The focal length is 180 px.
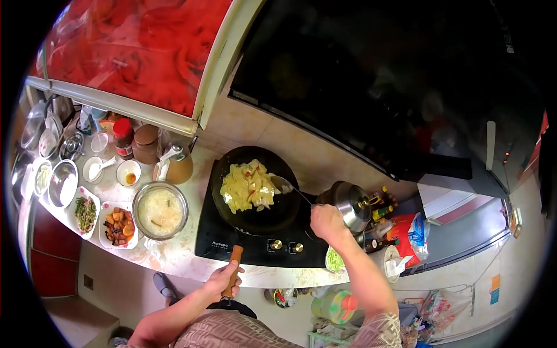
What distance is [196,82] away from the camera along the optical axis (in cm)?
15.1

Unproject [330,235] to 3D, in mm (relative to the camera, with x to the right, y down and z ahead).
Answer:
(108, 136, 371)

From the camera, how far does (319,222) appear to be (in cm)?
40.3

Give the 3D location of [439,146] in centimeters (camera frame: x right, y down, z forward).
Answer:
(80.7, -14.1, 63.6)

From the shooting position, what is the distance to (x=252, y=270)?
1.991ft

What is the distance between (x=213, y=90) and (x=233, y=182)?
47.3 cm

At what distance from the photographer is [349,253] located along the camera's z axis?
33.5cm

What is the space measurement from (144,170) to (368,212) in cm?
94.8

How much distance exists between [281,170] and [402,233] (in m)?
0.71

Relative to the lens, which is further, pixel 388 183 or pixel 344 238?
pixel 388 183

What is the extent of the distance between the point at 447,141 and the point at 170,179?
4.505ft

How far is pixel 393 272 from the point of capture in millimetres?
616

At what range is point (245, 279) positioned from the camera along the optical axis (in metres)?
0.57

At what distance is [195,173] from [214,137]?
17.3 centimetres

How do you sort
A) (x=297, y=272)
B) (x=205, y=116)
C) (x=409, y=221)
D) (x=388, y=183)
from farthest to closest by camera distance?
(x=388, y=183)
(x=409, y=221)
(x=297, y=272)
(x=205, y=116)

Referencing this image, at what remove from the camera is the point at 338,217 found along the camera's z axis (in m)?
0.41

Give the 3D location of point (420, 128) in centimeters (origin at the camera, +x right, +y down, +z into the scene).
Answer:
(75.9, -25.0, 73.8)

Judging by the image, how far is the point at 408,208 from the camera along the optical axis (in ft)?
2.92

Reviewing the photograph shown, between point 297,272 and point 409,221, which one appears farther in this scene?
point 409,221

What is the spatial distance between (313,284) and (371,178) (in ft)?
2.14

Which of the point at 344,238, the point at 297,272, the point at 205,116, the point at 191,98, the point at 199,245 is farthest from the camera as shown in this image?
the point at 297,272

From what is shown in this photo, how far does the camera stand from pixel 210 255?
1.795 ft

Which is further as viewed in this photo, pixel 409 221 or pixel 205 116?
pixel 409 221
